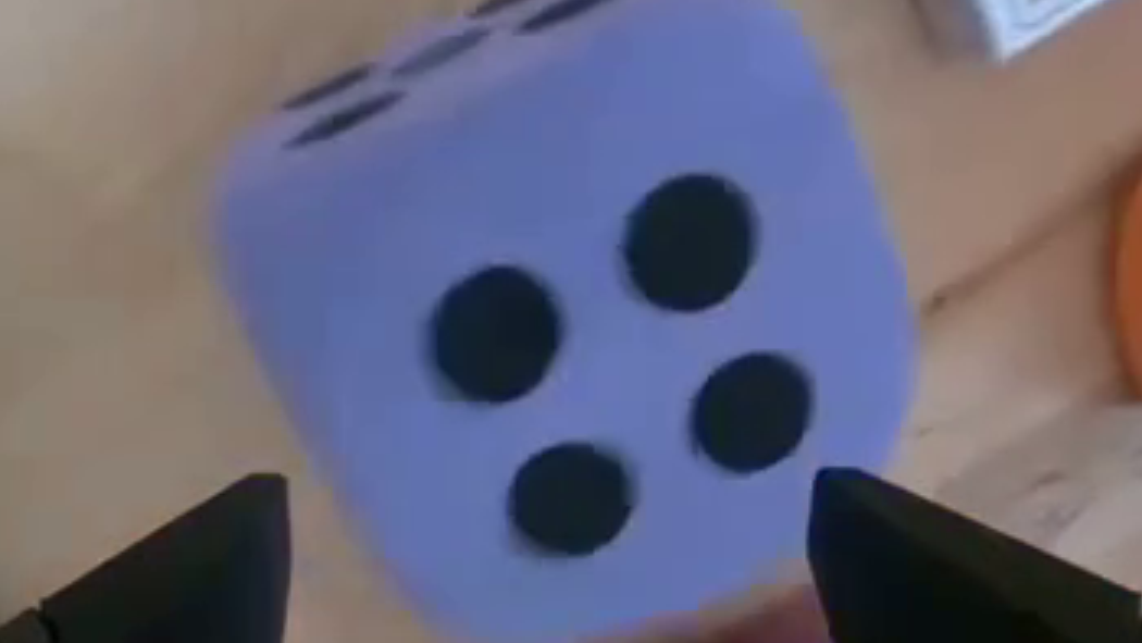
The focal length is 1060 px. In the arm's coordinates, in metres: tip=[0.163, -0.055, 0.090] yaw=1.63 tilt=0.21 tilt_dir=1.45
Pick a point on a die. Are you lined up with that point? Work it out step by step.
Die: at (572, 295)
Spot straight below the gripper: (501, 430)
Gap right in the picture ≈ 0.008 m
Gap up in the picture ≈ 0.017 m
Picture right, in the arm's axes = (cos(yaw), sin(yaw)) = (cos(1.63), sin(1.63)) = (-0.059, 0.998)
Picture up, in the arm's axes = (-sin(yaw), cos(yaw)) = (-0.998, -0.059)
Move = gap right × picture right + gap up × picture up = 0.008 × (-0.059, 0.998) + 0.017 × (-0.998, -0.059) = (-0.017, 0.007) m
Target = tip + move = (0.163, -0.055) + (-0.017, 0.007) = (0.146, -0.048) m
Length of the move = √((-0.017)² + 0.007²) = 0.018 m
Lined up (within 0.02 m)? 0.018 < 0.02, so yes
